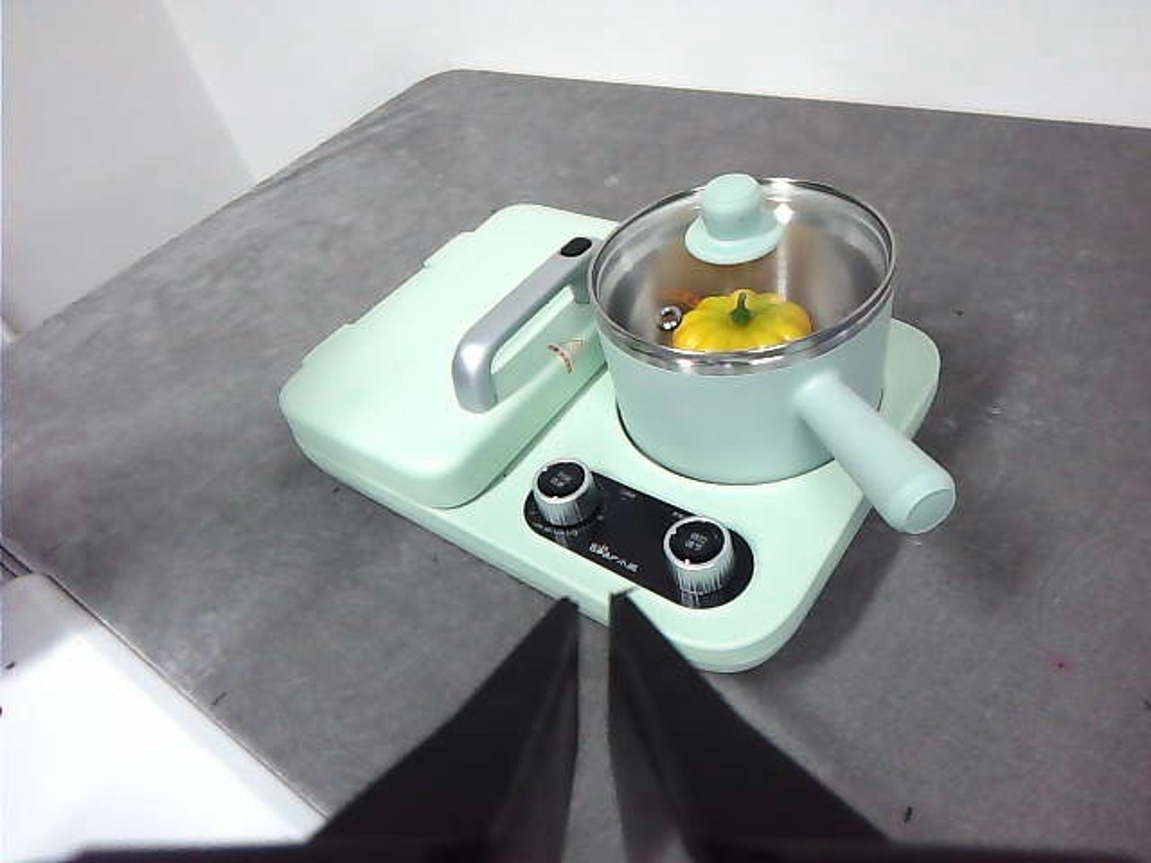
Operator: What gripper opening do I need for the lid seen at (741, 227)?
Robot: 9.5 cm
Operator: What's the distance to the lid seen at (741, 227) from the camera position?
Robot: 39.1 cm
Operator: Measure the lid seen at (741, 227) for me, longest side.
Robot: 15.1 cm
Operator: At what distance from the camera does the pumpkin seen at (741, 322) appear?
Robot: 44.1 cm
